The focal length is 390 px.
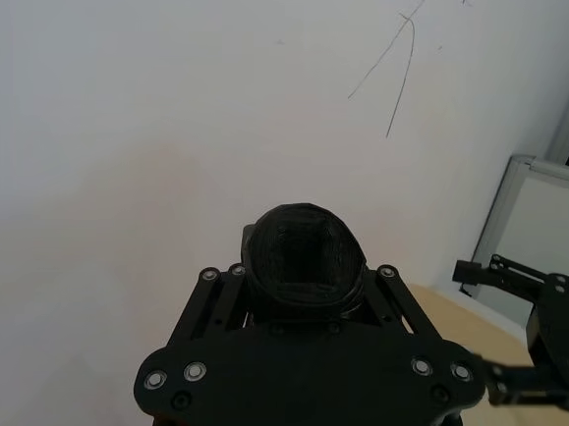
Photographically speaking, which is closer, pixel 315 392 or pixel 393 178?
pixel 315 392

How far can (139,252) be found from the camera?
24.0cm

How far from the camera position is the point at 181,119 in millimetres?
221

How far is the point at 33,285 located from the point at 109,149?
0.269ft

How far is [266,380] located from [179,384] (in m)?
0.03

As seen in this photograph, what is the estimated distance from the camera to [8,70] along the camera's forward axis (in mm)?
159

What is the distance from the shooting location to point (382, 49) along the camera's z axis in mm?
314

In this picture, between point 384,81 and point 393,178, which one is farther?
point 393,178

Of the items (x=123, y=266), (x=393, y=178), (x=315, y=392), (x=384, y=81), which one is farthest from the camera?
(x=393, y=178)

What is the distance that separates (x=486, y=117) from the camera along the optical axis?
52.3 centimetres

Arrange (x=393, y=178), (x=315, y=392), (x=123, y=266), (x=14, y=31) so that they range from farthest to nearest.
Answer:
(x=393, y=178)
(x=123, y=266)
(x=14, y=31)
(x=315, y=392)

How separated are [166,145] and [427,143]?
1.035 feet

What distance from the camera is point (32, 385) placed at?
0.23m

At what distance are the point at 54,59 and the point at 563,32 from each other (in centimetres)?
74.6

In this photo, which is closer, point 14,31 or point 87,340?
point 14,31

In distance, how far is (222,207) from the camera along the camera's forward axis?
0.884 ft

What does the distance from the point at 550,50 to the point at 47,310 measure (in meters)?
0.75

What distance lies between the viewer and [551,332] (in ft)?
0.76

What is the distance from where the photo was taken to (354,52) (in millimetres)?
293

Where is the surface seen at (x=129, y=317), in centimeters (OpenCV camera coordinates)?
(-10.1, 6.8, 25.5)

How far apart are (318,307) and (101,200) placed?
0.465ft

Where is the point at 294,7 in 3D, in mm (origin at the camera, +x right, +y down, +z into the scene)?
(6, -131, 239)

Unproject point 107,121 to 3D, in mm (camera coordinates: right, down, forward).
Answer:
(-90, -47, 195)
